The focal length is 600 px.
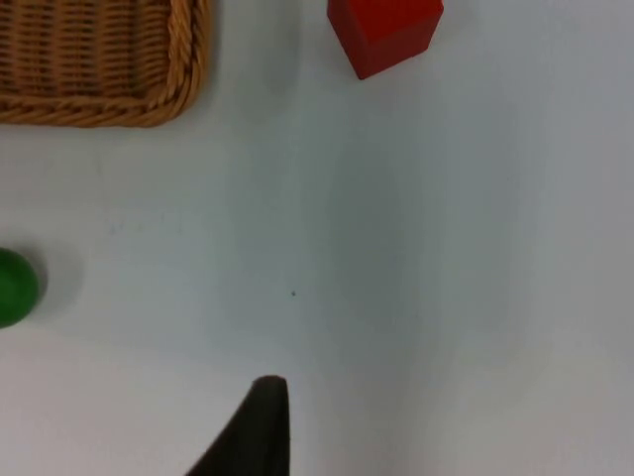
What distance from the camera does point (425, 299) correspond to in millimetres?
353

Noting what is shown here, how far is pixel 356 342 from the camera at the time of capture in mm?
347

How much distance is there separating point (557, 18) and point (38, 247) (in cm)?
34.7

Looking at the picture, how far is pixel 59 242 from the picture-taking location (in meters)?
0.351

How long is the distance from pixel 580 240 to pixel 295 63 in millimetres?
203

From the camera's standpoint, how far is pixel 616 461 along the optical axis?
0.341 meters

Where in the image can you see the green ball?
(11,288)

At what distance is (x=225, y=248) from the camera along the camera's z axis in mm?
354

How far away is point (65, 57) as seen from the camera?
1.176ft

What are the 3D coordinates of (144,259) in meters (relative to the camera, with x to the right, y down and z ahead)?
(-0.100, 0.002, 0.351)

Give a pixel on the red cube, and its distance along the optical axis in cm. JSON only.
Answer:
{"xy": [385, 32], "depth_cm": 33.2}

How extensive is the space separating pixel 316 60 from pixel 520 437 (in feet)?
0.831

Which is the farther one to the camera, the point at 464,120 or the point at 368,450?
the point at 464,120

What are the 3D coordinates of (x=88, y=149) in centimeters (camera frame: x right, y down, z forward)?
(-13.5, -6.3, 36.1)

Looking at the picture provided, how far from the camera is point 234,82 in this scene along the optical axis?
0.372 meters

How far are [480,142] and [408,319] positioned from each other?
0.388ft

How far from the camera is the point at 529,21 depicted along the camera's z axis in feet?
1.267
